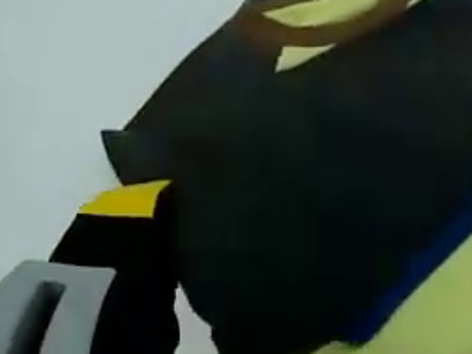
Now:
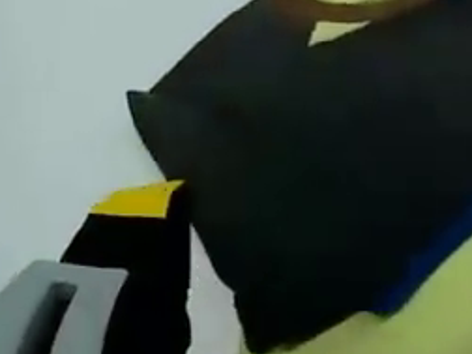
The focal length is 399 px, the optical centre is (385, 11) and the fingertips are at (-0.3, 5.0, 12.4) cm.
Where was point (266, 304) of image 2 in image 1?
[243, 334]
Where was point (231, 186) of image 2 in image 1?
[207, 216]
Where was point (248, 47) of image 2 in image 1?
[218, 75]
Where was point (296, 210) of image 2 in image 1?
[269, 240]
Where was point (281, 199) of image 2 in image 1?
[254, 229]
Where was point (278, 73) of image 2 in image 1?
[247, 102]
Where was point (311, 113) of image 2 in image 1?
[281, 141]
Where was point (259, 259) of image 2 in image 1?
[236, 288]
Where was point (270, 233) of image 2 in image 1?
[244, 264]
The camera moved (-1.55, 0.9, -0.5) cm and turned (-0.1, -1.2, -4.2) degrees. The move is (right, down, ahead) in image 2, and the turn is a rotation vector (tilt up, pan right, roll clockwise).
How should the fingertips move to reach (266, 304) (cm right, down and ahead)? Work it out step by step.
In image 1: (243, 334)
Lens distortion: too large to triangulate
Depth by eye ≈ 11.4 cm
Right of the camera ≈ -4.4 cm
Down from the camera ≈ 10.9 cm
Offset = (right, down, depth) - fingertips = (-4.4, 10.9, 11.4) - (-0.3, 5.0, 12.4) = (-4.1, 5.9, -1.0) cm
Between the fingers? no
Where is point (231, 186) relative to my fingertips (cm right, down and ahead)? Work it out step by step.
In image 1: (207, 216)
Lens distortion: too large to triangulate
Depth by eye ≈ 15.5 cm
Right of the camera ≈ -6.8 cm
Down from the camera ≈ 7.7 cm
Offset = (right, down, depth) - fingertips = (-6.8, 7.7, 15.5) - (-0.3, 5.0, 12.4) = (-6.5, 2.7, 3.1) cm
Between the fingers? no
